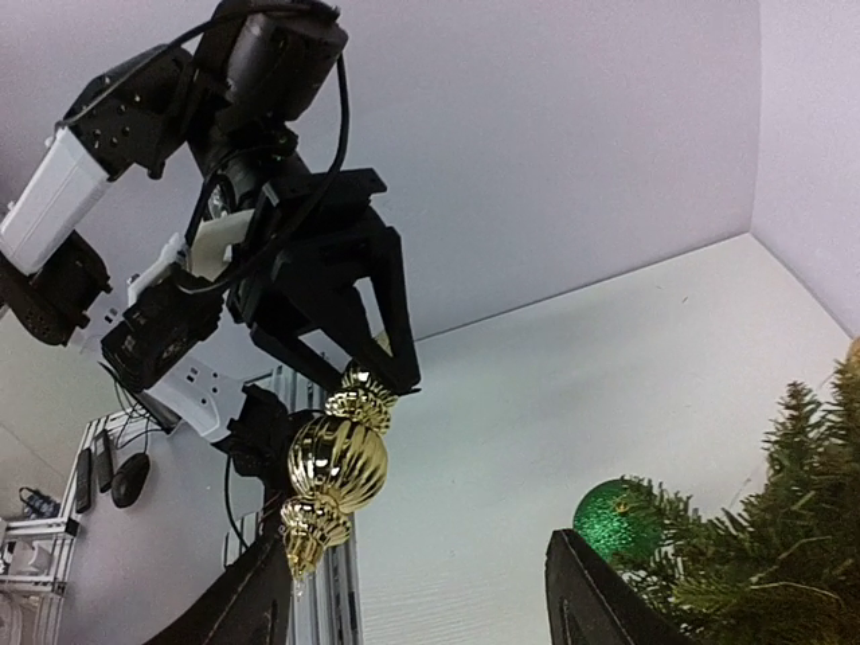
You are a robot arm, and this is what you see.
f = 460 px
Input: Suppose the robot spins its wrist half a turn around the camera's viewing axis. Would the long gold ribbed drop ornament at 339,457 then appear left or right of the green glitter ball at 613,531?
Output: right
Input: If the green glitter ball at 613,531 were perfectly sharp in this shot, would any blur on the long gold ribbed drop ornament at 339,457 come from it being behind the focus or in front of the focus?
Output: in front of the focus
Input: If you packed items into a bag while scanning the picture left to right, would the green glitter ball at 613,531 go in after the long gold ribbed drop ornament at 339,457?
Output: yes
